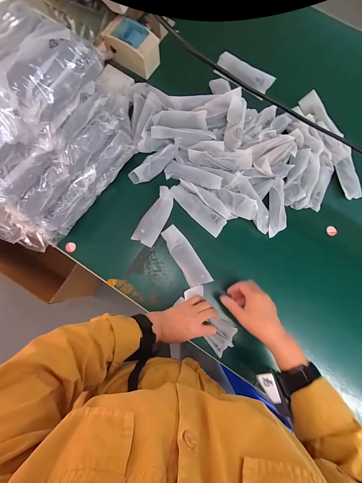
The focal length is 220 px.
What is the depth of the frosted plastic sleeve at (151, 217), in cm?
53.6
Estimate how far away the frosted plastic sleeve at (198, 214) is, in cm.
53.7
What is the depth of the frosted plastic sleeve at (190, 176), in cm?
54.4
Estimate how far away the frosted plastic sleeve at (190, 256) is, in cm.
51.3
